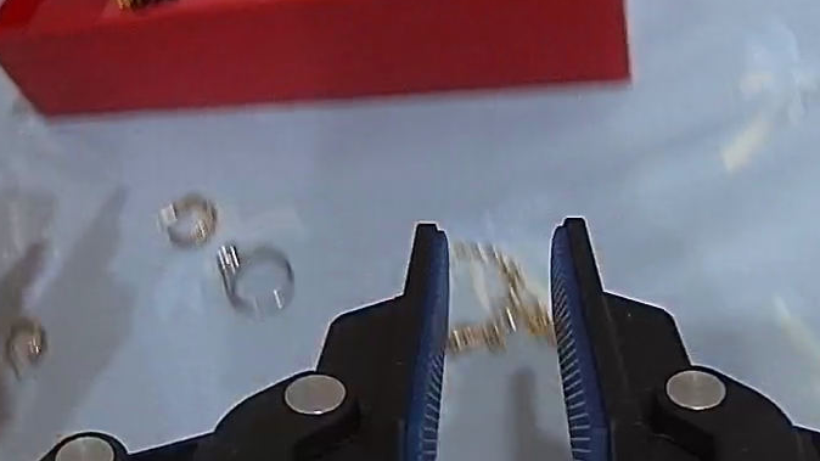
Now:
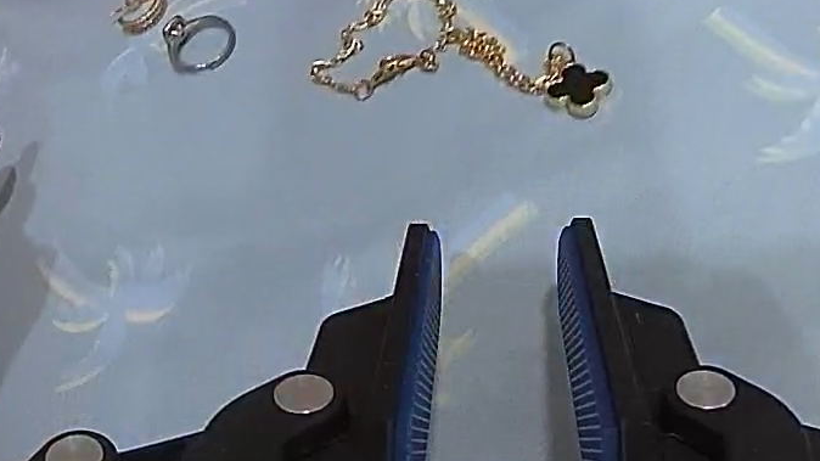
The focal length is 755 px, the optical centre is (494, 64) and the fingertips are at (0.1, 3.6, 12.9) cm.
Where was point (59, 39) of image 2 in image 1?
[101, 221]
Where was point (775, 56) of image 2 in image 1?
out of view
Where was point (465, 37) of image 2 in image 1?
[531, 315]
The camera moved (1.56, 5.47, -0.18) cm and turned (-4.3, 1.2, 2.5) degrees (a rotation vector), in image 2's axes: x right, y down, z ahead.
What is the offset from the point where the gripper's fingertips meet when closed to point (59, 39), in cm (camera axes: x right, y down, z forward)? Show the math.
Same point in image 1: (101, 221)
Lens distortion: too large to triangulate
Depth by eye ≈ 23.0 cm
Right of the camera ≈ -15.1 cm
Down from the camera ≈ -0.9 cm
Offset = (right, down, depth) - fingertips = (-15.1, -0.9, 23.0) - (0.1, 3.6, 12.9) = (-15.2, -4.5, 10.1) cm
Between the fingers? no
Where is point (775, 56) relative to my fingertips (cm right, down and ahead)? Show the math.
Same point in image 1: out of view, so can't triangulate
Depth by eye ≈ 16.4 cm
Right of the camera ≈ 6.4 cm
Down from the camera ≈ -0.2 cm
Offset = (right, down, depth) - fingertips = (6.4, -0.2, 16.4) - (0.1, 3.6, 12.9) = (6.3, -3.8, 3.5) cm
Between the fingers? no
